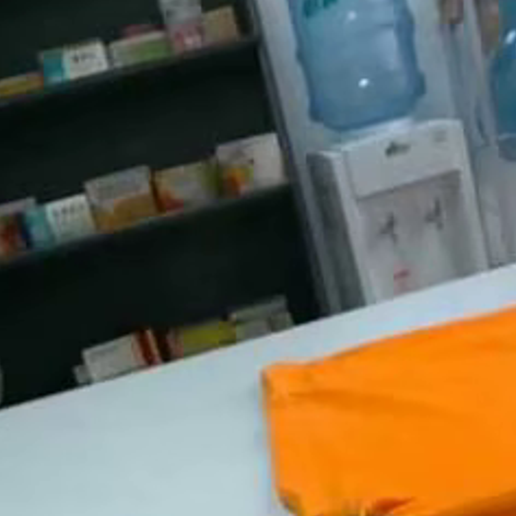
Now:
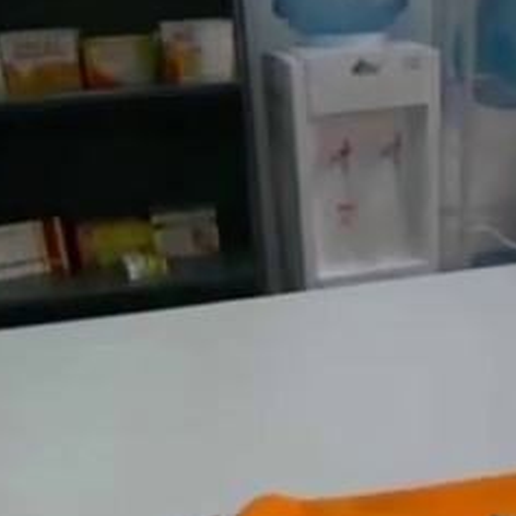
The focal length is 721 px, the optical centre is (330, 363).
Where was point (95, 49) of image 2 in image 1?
[164, 179]
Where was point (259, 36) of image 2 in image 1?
[301, 141]
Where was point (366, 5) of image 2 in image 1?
[389, 96]
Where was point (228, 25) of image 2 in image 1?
[273, 137]
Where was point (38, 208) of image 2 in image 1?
[132, 324]
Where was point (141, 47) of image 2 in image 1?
[202, 170]
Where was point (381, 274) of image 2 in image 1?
hidden
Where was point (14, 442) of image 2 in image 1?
[154, 433]
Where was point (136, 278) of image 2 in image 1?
hidden
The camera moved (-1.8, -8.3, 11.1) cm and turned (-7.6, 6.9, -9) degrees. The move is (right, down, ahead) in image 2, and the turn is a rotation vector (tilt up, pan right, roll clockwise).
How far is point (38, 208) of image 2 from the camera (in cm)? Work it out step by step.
Match in image 1: (132, 324)
Lens distortion: small
Corrected for the turn = (132, 324) rotated by (7.6, -6.9, 9) degrees = (47, 184)
Disparity in y = 184 − 208 = -24 px
Pixels from centre = 184 − 363 = -179 px
Depth = (focal length × move down − pixels from centre × move ahead) ÷ disparity = (721 × (-8.3) − (-179) × 11.1) ÷ (-24) = (-5984.3 − (-1986.9)) ÷ (-24) = -3997.4 ÷ (-24) = 166.6 cm
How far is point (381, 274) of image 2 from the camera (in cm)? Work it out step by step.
Match in image 1: hidden, so can't triangulate
Depth by eye ≈ 152.6 cm
